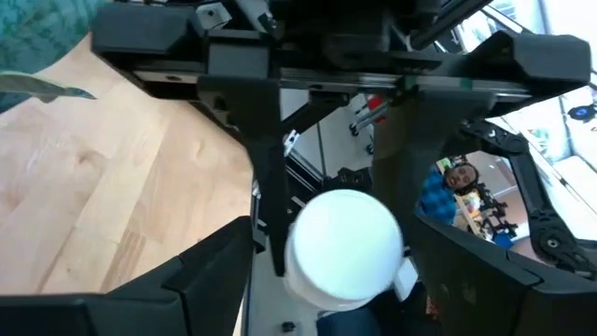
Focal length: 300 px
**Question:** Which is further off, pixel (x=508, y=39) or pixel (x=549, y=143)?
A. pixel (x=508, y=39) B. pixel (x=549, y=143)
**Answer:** B

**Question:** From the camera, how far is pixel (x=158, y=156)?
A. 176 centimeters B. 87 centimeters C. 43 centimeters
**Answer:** C

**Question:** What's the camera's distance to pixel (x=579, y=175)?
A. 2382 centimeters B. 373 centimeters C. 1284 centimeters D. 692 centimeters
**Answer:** B

